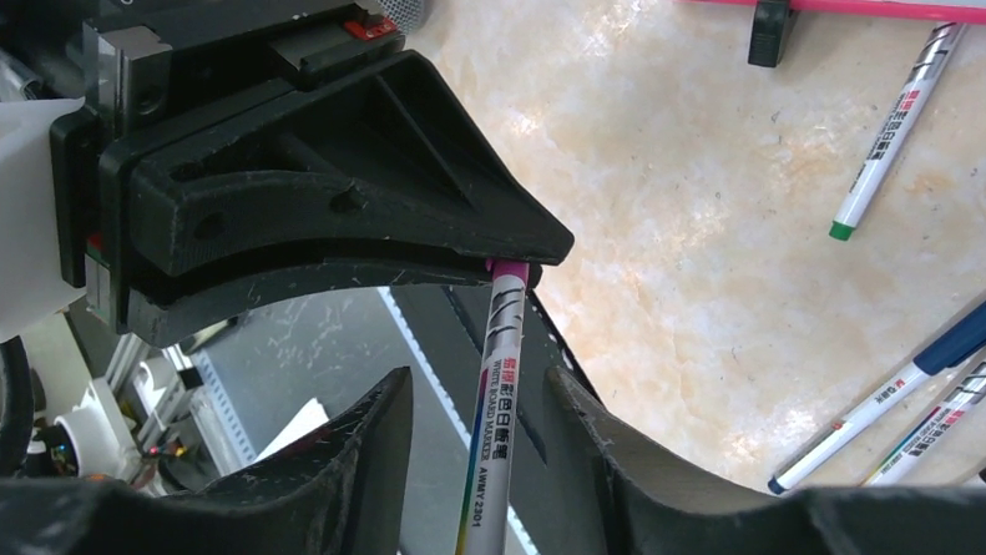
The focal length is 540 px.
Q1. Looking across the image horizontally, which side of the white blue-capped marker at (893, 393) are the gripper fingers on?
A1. left

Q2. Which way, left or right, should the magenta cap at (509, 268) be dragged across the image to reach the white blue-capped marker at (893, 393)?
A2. right

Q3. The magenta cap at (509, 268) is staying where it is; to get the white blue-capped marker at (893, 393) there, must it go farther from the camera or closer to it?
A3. closer

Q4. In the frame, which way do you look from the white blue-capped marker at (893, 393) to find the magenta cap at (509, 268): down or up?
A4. up

